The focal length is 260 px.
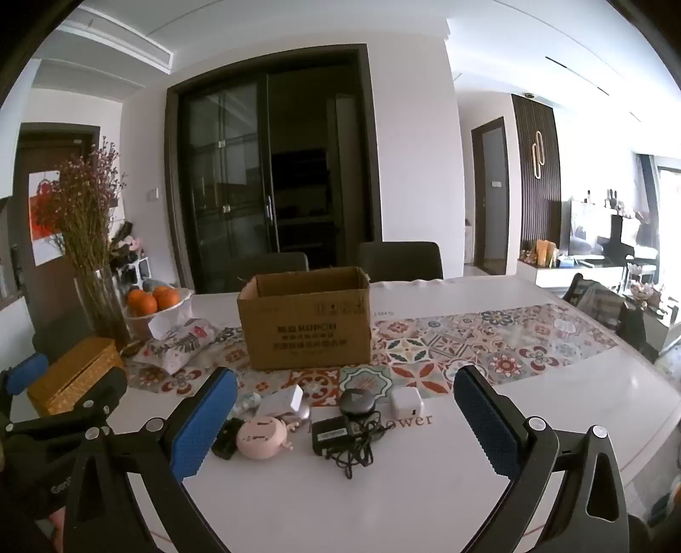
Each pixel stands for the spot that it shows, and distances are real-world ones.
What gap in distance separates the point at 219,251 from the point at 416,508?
2.028 m

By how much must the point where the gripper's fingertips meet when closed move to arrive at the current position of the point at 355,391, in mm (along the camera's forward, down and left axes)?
(250, 113, -16)

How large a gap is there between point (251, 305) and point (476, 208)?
12.903 feet

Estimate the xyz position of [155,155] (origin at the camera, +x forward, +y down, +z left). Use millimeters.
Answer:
(1448, -1086, 1491)

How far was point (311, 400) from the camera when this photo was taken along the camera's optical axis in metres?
0.399

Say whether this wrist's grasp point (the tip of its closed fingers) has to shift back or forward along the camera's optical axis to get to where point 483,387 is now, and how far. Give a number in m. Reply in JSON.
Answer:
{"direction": "back", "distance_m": 0.044}

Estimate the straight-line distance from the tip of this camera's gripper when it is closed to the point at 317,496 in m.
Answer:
0.228

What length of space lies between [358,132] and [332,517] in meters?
2.020

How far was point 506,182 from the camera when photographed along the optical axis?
251.1 cm

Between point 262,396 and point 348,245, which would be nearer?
point 262,396

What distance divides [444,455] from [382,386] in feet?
0.564

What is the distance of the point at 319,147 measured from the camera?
5.557 feet

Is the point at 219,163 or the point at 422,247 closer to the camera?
the point at 422,247

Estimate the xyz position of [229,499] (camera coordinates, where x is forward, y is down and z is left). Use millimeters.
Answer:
(220, 249, 139)

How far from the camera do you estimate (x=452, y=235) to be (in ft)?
5.555

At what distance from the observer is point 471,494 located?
0.209m

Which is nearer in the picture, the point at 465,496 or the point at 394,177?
the point at 465,496

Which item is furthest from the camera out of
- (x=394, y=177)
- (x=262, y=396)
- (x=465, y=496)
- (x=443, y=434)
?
(x=394, y=177)

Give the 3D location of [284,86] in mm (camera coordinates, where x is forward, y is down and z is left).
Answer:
(1477, -1550, 450)

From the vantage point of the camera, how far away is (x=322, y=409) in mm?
379

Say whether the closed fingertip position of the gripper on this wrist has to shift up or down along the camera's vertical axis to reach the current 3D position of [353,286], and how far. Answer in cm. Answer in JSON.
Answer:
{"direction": "up", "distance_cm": 5.0}

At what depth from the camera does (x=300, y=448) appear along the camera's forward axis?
30.8 cm

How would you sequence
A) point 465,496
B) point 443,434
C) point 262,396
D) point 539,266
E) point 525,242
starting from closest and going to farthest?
point 465,496, point 443,434, point 262,396, point 539,266, point 525,242

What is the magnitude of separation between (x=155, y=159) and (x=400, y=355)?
7.214 ft

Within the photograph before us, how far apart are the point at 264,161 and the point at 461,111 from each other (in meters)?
3.068

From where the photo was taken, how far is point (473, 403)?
0.088 metres

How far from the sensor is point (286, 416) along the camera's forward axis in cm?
33.8
